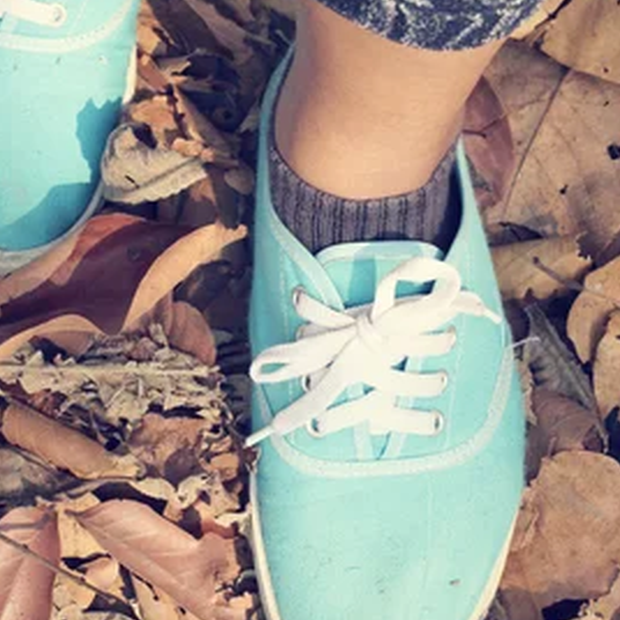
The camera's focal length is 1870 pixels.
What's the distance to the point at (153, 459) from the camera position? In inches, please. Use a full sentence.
The point at (153, 459) appears at a camera distance of 26.8 inches.
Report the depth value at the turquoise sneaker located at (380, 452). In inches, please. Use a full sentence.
Measured from the camera, the turquoise sneaker located at (380, 452) is 25.4 inches away.
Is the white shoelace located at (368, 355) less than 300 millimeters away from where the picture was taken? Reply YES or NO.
NO
